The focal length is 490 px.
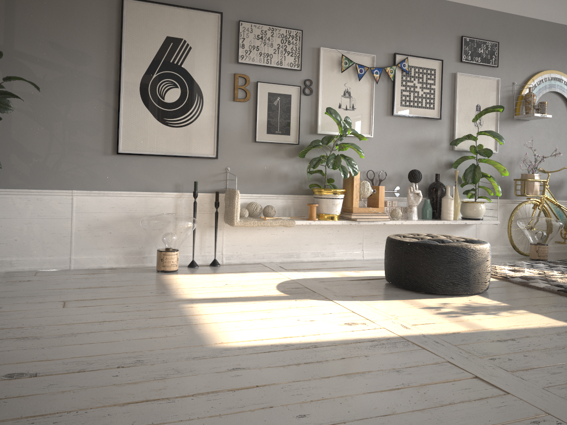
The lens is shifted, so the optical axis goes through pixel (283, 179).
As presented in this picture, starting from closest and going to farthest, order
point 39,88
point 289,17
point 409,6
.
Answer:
1. point 39,88
2. point 289,17
3. point 409,6

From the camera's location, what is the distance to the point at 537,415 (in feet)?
5.12

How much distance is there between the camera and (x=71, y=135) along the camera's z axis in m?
3.73

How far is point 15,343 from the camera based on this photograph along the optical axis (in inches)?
81.1

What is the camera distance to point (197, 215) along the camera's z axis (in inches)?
161

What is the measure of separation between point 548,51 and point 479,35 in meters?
1.00

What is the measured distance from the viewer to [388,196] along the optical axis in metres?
4.78

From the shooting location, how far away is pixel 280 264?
4.21 m

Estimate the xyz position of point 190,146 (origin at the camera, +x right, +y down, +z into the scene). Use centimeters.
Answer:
(-76, -27, 404)

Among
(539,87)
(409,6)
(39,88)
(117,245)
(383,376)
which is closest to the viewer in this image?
(383,376)

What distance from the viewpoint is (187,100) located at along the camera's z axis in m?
4.03

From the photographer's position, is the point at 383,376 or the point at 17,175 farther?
the point at 17,175

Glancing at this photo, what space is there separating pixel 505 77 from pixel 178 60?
3.53 metres

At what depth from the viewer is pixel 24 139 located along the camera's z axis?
3612 mm

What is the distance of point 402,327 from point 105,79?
9.32ft

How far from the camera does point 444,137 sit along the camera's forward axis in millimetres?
5020

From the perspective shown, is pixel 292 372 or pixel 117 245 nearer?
pixel 292 372

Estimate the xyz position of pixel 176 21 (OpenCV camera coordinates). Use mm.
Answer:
(-868, -1281, 3991)

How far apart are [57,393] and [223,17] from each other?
130 inches

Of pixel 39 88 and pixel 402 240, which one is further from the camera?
pixel 402 240

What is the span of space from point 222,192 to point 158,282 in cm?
107

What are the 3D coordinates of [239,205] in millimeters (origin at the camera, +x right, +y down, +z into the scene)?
(-350, 211, 3901)

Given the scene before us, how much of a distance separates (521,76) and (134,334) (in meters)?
4.94
